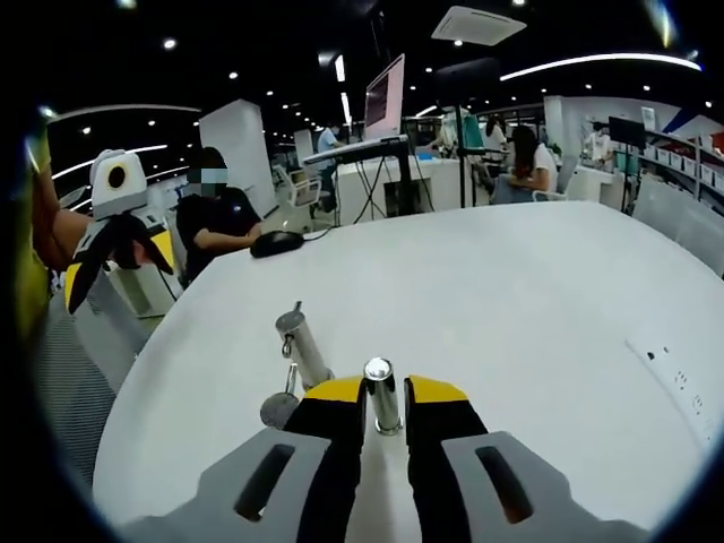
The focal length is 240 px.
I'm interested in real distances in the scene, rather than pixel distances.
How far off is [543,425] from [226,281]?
1.493 ft

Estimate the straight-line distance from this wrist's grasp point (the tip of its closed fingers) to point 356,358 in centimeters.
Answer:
7.0

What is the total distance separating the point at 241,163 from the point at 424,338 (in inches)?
186.27

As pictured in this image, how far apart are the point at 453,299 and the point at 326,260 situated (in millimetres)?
206

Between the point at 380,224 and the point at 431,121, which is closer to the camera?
the point at 380,224

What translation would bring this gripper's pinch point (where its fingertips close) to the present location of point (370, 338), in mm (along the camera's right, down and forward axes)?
(-9, -3, 84)

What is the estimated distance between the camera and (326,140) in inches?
125.42

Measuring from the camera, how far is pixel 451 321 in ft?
0.702

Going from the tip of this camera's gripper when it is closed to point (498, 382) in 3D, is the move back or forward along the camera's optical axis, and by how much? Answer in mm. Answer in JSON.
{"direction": "forward", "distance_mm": 21}

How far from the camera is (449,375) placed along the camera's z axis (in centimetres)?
16.3

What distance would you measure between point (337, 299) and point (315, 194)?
262.3 centimetres

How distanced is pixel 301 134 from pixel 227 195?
5.014m

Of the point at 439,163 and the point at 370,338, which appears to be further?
the point at 439,163

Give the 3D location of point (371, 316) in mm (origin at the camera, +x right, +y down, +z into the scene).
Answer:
(-5, 43, 239)

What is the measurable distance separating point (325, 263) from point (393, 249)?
0.107 meters

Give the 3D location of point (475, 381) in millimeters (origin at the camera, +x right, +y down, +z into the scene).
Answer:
(73, 79, 153)

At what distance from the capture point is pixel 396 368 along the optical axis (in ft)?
0.582

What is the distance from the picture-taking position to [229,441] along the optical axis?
0.389 ft

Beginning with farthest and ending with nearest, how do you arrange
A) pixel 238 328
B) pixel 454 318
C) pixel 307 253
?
pixel 307 253, pixel 238 328, pixel 454 318

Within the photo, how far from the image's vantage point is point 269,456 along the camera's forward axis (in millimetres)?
47

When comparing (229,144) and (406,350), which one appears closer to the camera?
(406,350)

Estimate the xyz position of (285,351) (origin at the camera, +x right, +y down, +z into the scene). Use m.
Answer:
(-0.051, 0.044, 0.124)

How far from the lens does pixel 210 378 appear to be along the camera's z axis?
17.4 centimetres

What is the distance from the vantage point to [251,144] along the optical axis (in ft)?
12.461

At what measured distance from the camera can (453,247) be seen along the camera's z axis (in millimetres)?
357

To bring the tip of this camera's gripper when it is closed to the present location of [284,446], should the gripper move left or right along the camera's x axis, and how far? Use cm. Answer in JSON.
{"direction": "left", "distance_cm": 3.1}

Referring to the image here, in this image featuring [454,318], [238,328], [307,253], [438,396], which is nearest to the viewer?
[438,396]
